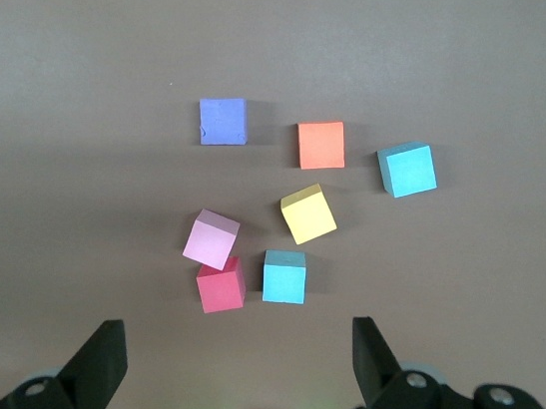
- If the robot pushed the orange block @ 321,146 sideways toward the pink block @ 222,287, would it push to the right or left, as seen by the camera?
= left
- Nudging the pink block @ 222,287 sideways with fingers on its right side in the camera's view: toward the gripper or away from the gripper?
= away from the gripper
